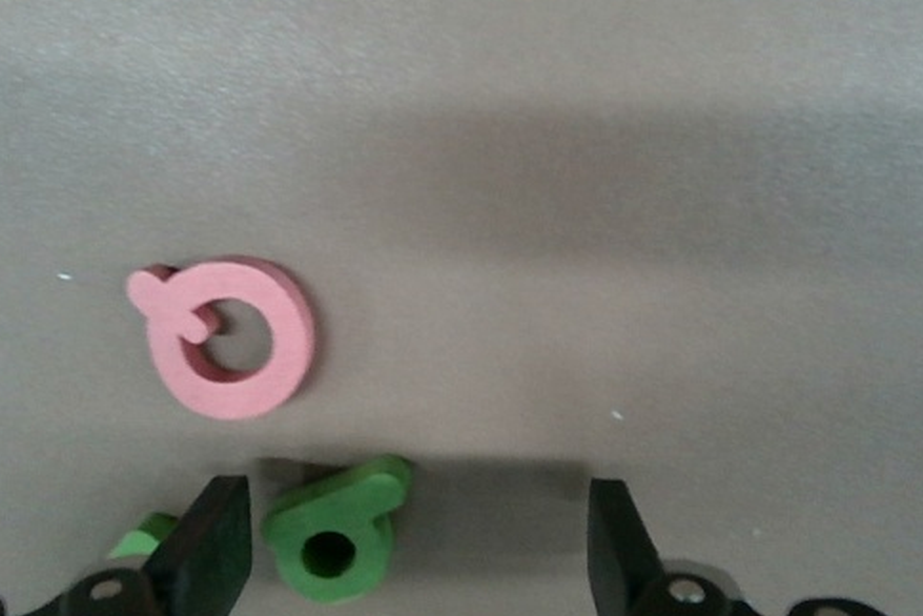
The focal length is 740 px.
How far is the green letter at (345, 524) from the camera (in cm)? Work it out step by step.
Actual size: about 2.6 cm
Endpoints: (327, 474), (370, 591)
Size in pixels = sqrt((370 - 327)^2 + (591 - 474)^2) = 125 px
Depth = focal length * actual size / size in pixels = 740 * 2.6 / 125 = 15.4 cm
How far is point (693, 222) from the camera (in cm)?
14.8
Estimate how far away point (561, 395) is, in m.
0.155
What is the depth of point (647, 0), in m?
0.141
